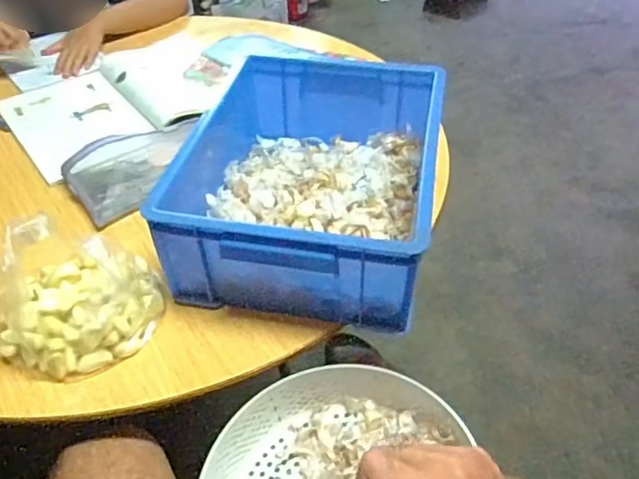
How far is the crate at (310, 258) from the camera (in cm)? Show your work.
Opposite edges: (142, 205), (433, 205)
True span ≈ 33.3 cm
Span in pixels = 433 - 142 = 291 px
Focal length ≈ 580 px
Distance = focal length · true span / span in pixels = 580 · 33.3 / 291 = 66.4 cm
